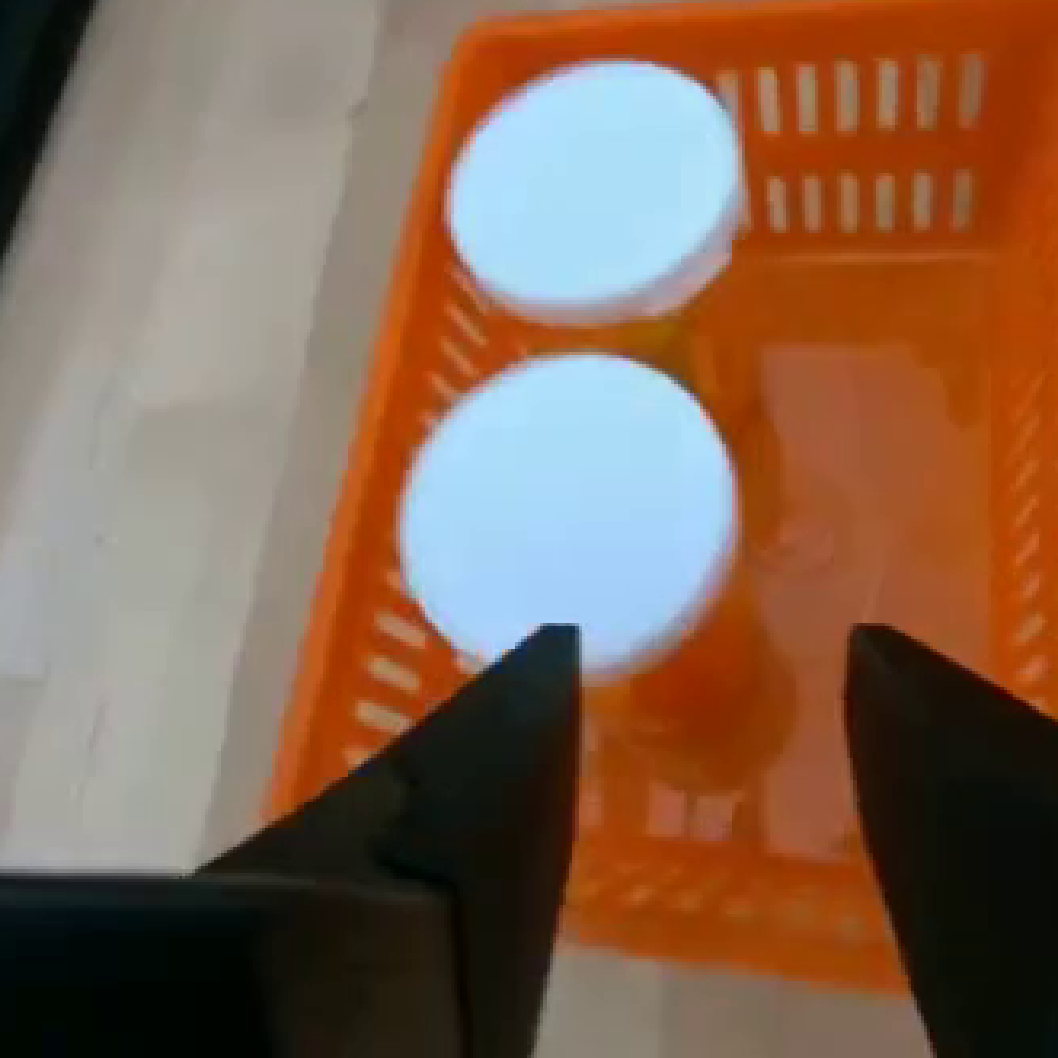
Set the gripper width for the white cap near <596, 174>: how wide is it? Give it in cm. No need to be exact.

About 5 cm

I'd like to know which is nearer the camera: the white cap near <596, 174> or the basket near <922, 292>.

The white cap

